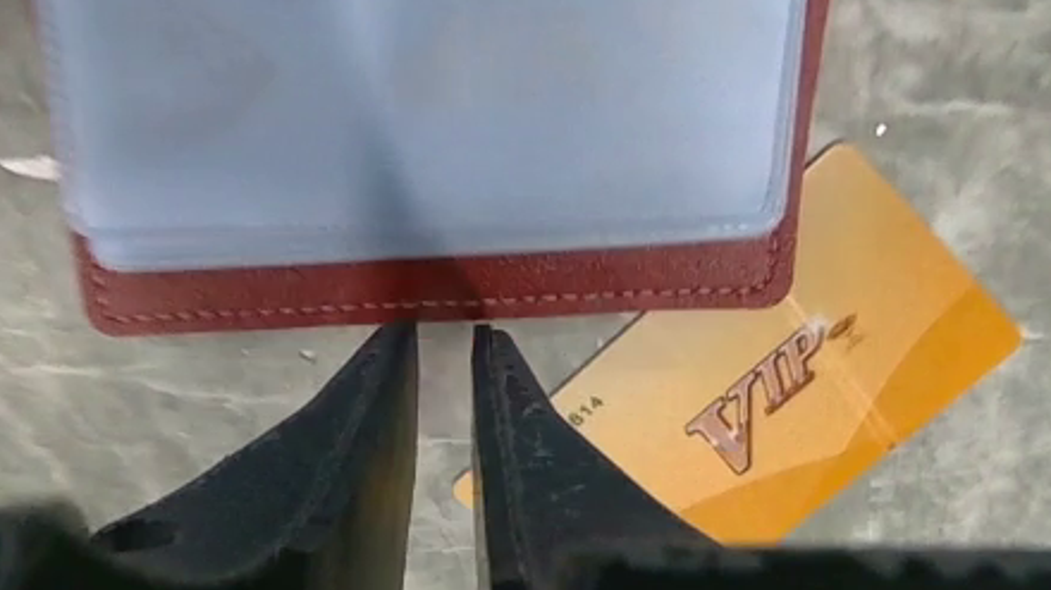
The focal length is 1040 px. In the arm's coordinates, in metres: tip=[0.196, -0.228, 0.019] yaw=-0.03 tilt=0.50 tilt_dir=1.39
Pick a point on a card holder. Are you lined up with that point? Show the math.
Card holder: pixel (433, 287)
Where the gripper would land: (443, 333)
Gap right in the image ≈ -0.001 m
Gap up in the image ≈ 0.008 m
Image right, in the arm's axes = (cos(yaw), sin(yaw)) = (cos(-0.03), sin(-0.03)) = (1.000, -0.030)
Image up, in the arm's axes = (-sin(yaw), cos(yaw)) = (0.030, 1.000)
Move = gap right × image right + gap up × image up = -0.001 × (1.000, -0.030) + 0.008 × (0.030, 1.000) = (-0.001, 0.008) m
Target = tip + move = (0.196, -0.228) + (-0.001, 0.008) = (0.195, -0.220) m
Distance to move = √((-0.001)² + 0.008²) = 0.008 m
Lined up (within 0.02 m)? 0.008 < 0.02, so yes
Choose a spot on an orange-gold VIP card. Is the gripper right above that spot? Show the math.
Orange-gold VIP card: pixel (779, 378)
Where the gripper would land: (443, 333)
Gap right in the image ≈ 0.055 m
Gap up in the image ≈ -0.014 m
Image right, in the arm's axes = (cos(yaw), sin(yaw)) = (cos(-0.03), sin(-0.03)) = (1.000, -0.030)
Image up, in the arm's axes = (-sin(yaw), cos(yaw)) = (0.030, 1.000)
Move = gap right × image right + gap up × image up = 0.055 × (1.000, -0.030) + (-0.014) × (0.030, 1.000) = (0.055, -0.016) m
Target = tip + move = (0.196, -0.228) + (0.055, -0.016) = (0.251, -0.244) m
Distance to move = √(0.055² + (-0.016)²) = 0.057 m
Lined up (within 0.02 m)? 0.057 ≥ 0.02, so no
